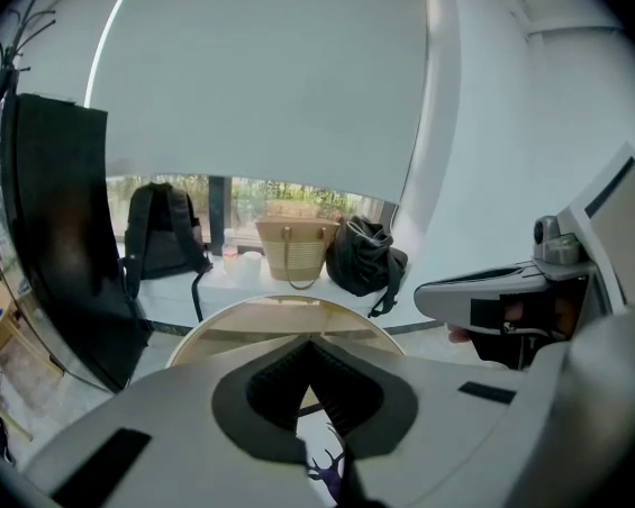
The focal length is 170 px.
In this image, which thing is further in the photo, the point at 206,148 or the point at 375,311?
the point at 375,311

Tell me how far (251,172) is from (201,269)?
0.445m

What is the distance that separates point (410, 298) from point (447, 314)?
89.1 cm

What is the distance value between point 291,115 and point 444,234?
2.768 ft

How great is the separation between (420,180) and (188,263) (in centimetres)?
108.3

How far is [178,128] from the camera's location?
44.5cm

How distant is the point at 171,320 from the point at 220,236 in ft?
1.599

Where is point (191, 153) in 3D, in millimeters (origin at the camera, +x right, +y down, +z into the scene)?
(-489, -399, 506)

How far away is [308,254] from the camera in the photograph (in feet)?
2.257

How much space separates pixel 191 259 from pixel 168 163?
0.413 meters

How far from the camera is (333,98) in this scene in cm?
53.6

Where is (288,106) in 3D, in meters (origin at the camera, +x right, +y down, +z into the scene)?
(-0.103, -0.566, 0.518)

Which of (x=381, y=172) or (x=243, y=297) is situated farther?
(x=381, y=172)

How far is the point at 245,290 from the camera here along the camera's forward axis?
62.2 centimetres

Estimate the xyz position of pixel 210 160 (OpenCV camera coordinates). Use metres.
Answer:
(-0.413, -0.370, 0.539)

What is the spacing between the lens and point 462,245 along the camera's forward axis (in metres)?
0.764

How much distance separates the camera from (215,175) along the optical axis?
573 mm

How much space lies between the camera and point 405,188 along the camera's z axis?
2.618 ft

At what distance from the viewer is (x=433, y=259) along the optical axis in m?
0.765

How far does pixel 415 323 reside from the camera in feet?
3.305

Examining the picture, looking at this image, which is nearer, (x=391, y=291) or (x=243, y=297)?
(x=243, y=297)
